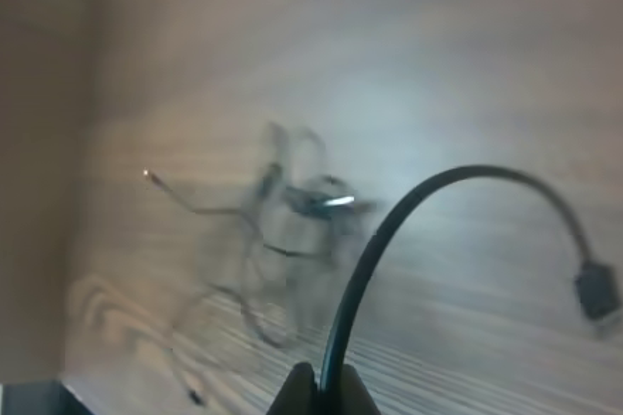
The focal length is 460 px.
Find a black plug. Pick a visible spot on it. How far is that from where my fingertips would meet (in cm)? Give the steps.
Where the fingertips would meet: pixel (325, 385), depth ≈ 9.5 cm
Black plug: pixel (598, 292), depth ≈ 27.5 cm
Ahead = object depth − fingertip depth = 27.5 − 9.5 = 18.0 cm
Right of the fingertips ≈ 16.4 cm
Down from the fingertips ≈ 1.1 cm
Distance = √(ahead² + right² + down²) = √(18.0² + 16.4² + 1.1²) = 24.4 cm
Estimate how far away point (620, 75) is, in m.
0.273
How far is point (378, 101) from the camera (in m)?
0.400
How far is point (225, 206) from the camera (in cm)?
54.9
